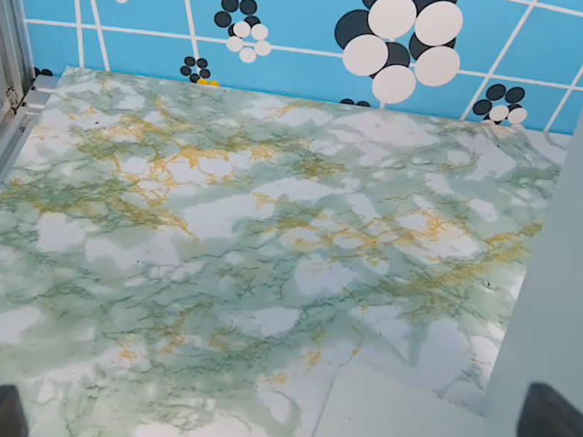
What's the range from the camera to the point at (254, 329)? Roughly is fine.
Around 45 cm.
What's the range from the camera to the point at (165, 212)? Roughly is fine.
Around 50 cm.
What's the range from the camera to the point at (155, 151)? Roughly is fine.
Around 54 cm.
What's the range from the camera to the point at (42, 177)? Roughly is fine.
Around 49 cm.
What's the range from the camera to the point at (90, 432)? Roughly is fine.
Around 38 cm.
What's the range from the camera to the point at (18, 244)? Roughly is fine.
Around 44 cm.
